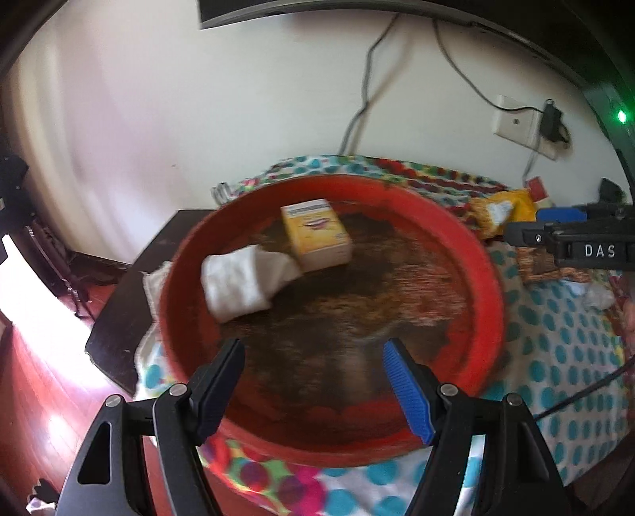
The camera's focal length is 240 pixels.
The side of the image the red tray at pixel (369, 430) must move toward to reach the white cloth at pixel (241, 280) is the left.
Along the image's vertical axis, the white cloth at pixel (241, 280) is displaced from the red tray at pixel (369, 430) in this direction: up.
